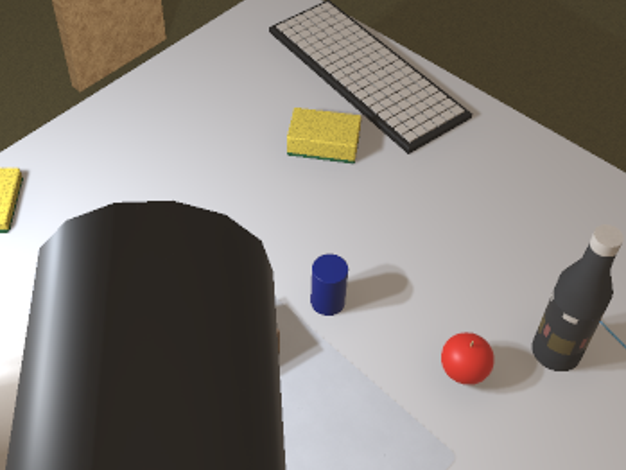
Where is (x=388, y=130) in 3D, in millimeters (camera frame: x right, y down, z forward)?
(114, -160, 1339)

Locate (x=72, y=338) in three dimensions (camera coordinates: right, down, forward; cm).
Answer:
(-9.0, 3.9, 32.7)

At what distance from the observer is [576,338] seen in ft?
3.44

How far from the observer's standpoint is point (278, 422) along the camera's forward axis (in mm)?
352

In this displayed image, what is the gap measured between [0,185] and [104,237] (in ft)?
3.14

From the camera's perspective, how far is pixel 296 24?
1.49m

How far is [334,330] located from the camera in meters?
1.13

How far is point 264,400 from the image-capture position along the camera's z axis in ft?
1.11

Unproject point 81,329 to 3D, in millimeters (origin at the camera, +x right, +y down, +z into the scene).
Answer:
(-87, 35, 327)

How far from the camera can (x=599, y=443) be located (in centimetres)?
105.2

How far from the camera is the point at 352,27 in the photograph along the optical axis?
1483 millimetres

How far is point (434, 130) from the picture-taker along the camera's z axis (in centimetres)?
134.1

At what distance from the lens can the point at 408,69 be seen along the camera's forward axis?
1.42 m
